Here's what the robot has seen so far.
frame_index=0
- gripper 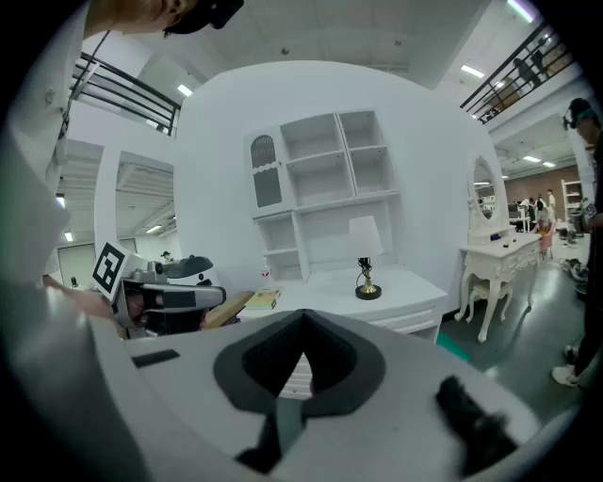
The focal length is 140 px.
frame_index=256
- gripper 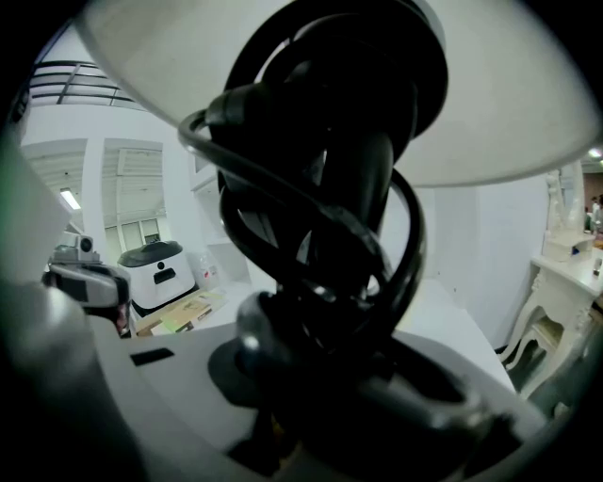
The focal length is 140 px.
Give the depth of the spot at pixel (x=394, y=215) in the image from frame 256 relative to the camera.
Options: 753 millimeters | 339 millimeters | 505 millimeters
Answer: 505 millimeters
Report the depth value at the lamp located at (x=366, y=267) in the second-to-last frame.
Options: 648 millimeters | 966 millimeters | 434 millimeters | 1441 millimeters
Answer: 648 millimeters
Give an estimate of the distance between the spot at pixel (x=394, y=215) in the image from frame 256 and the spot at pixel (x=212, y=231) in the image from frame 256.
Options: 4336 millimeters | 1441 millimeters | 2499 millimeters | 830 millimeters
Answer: 830 millimeters
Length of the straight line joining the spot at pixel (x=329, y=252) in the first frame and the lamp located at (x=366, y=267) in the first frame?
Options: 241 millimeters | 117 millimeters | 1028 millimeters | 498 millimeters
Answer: 498 millimeters
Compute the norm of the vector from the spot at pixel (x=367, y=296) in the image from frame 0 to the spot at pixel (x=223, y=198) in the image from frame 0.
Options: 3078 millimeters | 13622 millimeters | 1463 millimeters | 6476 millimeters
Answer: 1463 millimeters
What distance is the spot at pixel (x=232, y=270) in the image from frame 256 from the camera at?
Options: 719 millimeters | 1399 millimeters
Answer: 719 millimeters
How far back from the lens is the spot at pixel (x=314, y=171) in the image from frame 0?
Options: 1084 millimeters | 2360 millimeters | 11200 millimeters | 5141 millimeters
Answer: 1084 millimeters
